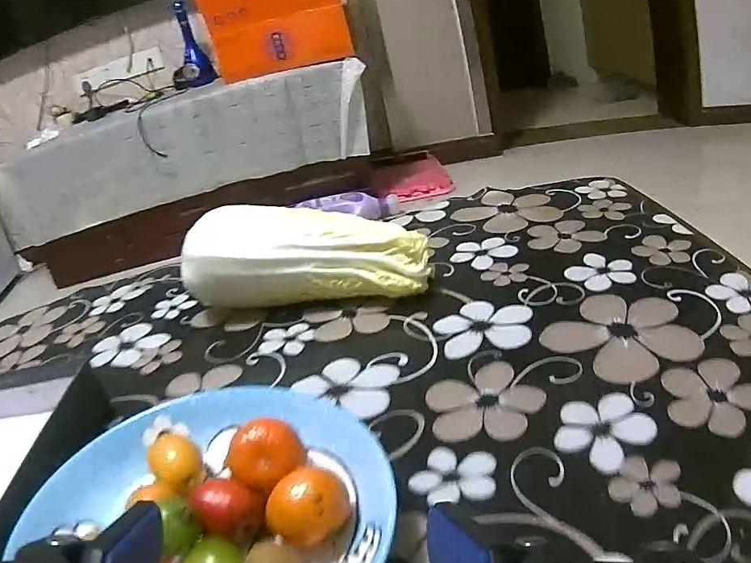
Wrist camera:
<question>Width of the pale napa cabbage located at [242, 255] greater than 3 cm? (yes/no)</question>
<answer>Yes.</answer>
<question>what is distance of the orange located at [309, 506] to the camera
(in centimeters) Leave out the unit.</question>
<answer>26.2</answer>
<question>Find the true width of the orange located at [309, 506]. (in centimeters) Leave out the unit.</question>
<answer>3.7</answer>
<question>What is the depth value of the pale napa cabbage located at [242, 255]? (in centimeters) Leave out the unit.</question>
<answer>46.2</answer>
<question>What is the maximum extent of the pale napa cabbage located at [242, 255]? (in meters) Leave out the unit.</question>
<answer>0.196</answer>
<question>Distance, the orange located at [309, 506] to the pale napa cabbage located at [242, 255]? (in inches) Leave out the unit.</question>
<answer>10.0</answer>
